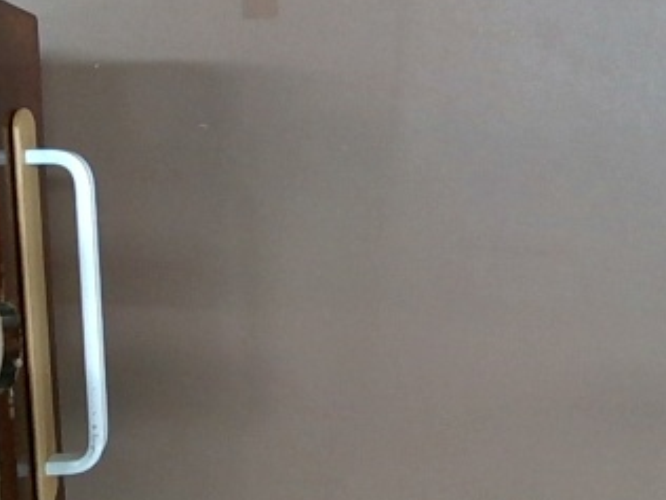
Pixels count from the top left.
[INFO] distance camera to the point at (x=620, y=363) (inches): 23.1
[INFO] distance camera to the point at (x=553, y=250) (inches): 22.5
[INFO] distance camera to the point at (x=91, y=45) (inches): 21.1
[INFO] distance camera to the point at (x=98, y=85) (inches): 21.3
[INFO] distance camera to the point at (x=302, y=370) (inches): 22.8
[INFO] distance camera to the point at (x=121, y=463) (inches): 23.2
